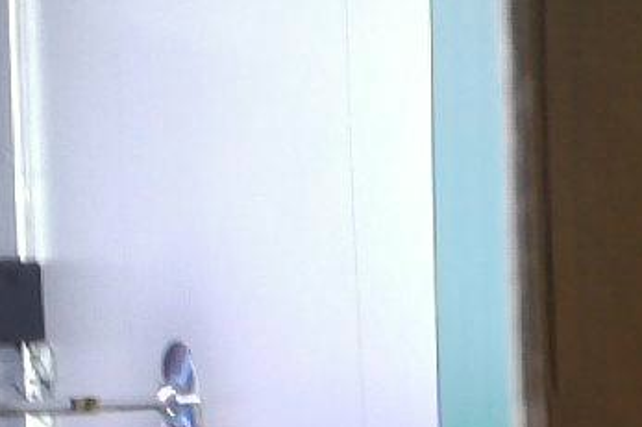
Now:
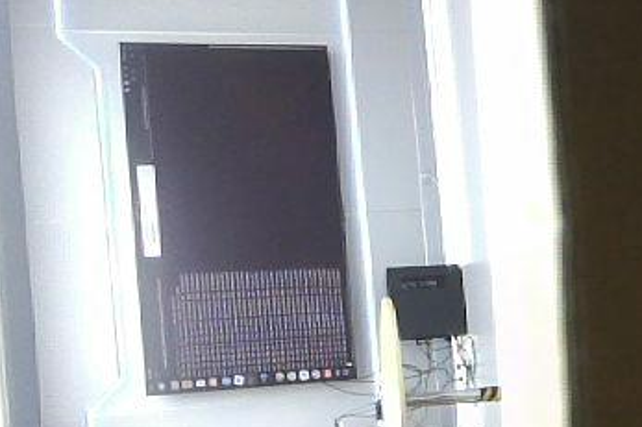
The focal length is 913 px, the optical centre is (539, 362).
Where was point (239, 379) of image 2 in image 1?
out of view
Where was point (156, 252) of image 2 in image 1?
out of view
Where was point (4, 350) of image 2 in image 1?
out of view
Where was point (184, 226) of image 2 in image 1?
out of view
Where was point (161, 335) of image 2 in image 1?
out of view
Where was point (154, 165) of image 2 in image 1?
out of view
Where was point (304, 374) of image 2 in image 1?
out of view
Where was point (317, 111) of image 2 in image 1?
out of view
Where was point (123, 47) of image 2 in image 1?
out of view
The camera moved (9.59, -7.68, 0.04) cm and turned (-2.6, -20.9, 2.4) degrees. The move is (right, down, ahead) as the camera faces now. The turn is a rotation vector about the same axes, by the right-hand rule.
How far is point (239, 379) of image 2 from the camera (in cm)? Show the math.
Match in image 1: out of view, so can't triangulate
Depth ≈ 415.5 cm
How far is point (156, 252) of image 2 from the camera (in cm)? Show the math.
Match in image 1: out of view, so can't triangulate
Depth ≈ 403.5 cm
